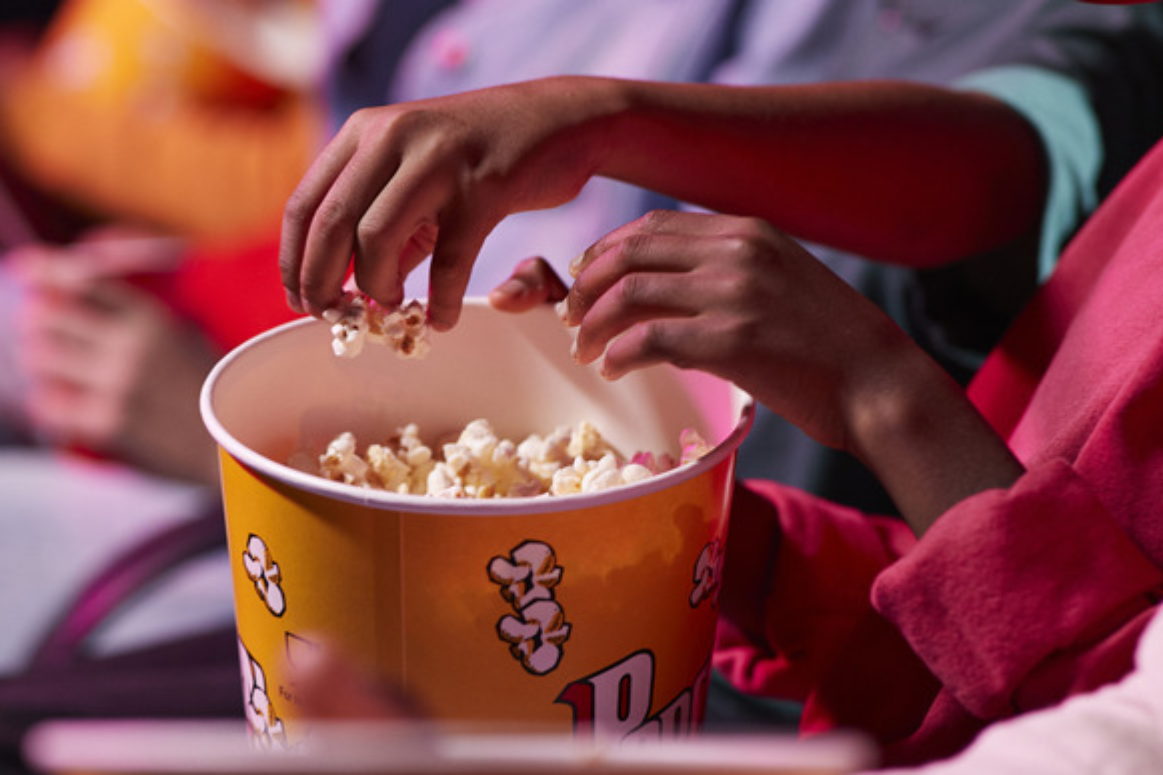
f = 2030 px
The depth offset of point (1025, 265) relative to point (385, 219) is 200 mm.
The distance from the camera to the yellow popcorn bucket at (475, 563) is 655 mm.
The real-world distance between point (385, 219) and the yellow popcorn bucket at (475, 563) is approximately 133 mm.
Point (1133, 569) has a depth from the camera of 660 mm.
The camera is separated from point (1095, 525) by 664 mm.
